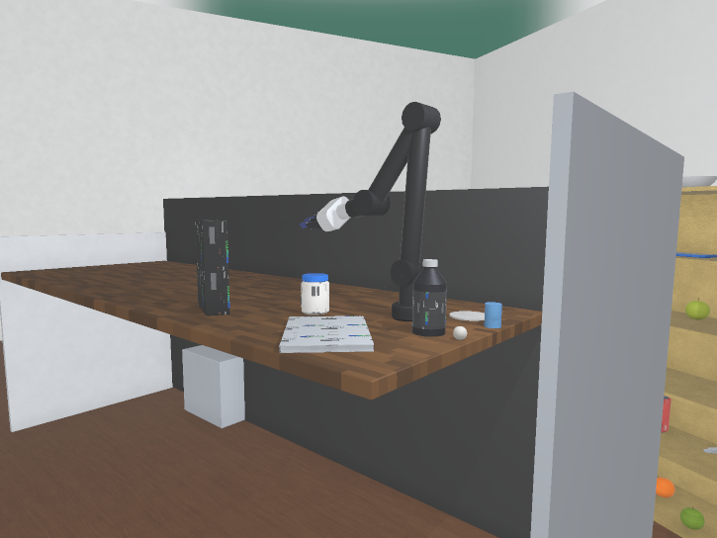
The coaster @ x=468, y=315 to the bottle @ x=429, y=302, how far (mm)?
232 mm
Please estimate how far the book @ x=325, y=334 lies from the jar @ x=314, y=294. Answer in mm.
247 mm
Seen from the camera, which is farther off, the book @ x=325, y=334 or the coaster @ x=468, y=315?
the coaster
